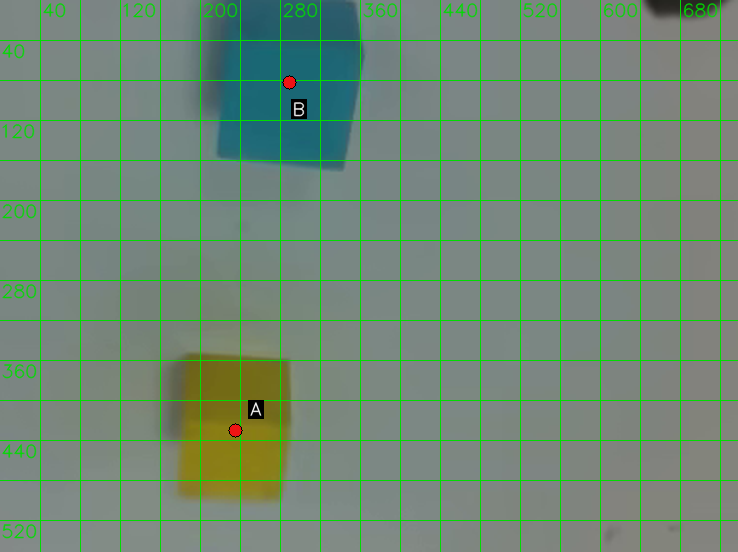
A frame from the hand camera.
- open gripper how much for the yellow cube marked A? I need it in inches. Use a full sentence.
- To fit around the yellow cube marked A, the fingers should spread 1.6 inches.
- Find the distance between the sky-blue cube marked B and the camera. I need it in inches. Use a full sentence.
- The distance between the lens and the sky-blue cube marked B is 13.4 inches.
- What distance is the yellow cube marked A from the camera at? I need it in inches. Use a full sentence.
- Along the camera's viewing axis, the yellow cube marked A is 16.9 inches out.
